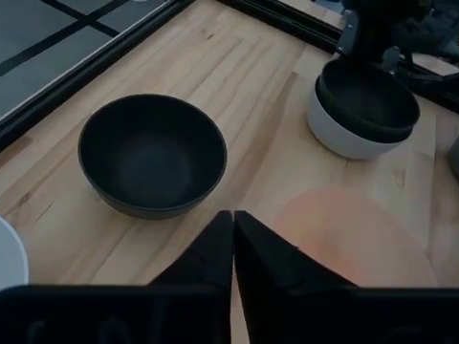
Centering the tool tip on the black bowl at pixel (x=153, y=147) calls for a sideways translation of 8.0 cm left.
Ignoring sideways offset, the white bowl at pixel (x=357, y=148) is ahead of the fingertips along the tool axis by 33.3 cm.
The sideways correction needed to align the end effector with the white bowl at pixel (x=357, y=148) is 20.0 cm right.
The gripper's remaining advance to be level with the black bowl at pixel (x=153, y=147) is 27.0 cm.
